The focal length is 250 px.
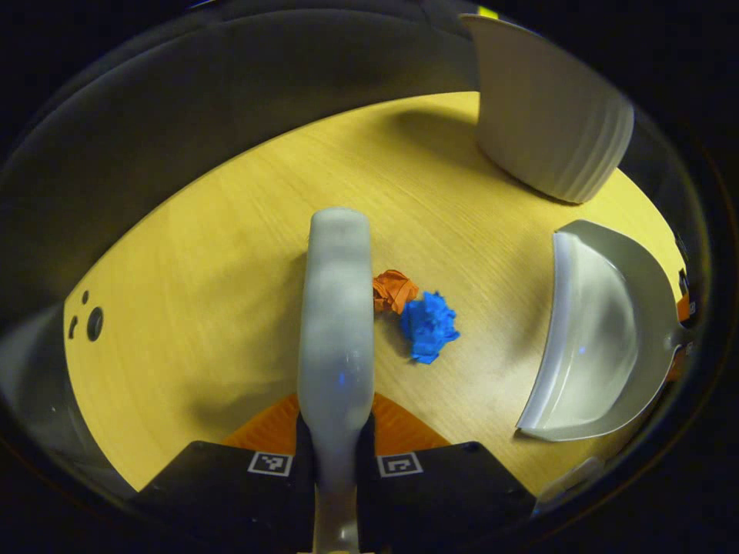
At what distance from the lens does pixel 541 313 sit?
16.4 centimetres

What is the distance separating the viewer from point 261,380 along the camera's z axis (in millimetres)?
146

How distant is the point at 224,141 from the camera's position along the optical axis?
237 mm

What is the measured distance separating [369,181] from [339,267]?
14.7 cm

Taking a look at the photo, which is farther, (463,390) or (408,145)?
(408,145)

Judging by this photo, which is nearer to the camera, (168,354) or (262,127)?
(168,354)

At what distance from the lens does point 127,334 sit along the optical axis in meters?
0.16

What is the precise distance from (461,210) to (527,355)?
0.15 m

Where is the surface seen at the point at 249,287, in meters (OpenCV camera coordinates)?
(-0.095, 0.009, 0.180)

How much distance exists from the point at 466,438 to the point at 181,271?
0.967 feet

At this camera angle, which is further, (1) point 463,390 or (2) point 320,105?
(2) point 320,105

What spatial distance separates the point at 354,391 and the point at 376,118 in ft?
1.30

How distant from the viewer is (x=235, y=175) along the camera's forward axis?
10.01 inches

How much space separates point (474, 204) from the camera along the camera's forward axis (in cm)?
21.5

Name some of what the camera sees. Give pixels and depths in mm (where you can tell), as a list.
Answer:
- dustpan [598,338]
- table [210,307]: 173 mm
- orange paper scrap [392,290]: 157 mm
- ribbed white garbage bin [544,115]
- blue paper scrap [428,324]: 139 mm
- small broom [336,307]: 118 mm

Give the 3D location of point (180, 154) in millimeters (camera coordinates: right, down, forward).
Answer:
(-226, -180, 202)

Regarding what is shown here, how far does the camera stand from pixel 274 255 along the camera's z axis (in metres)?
0.19

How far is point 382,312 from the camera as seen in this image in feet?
0.55
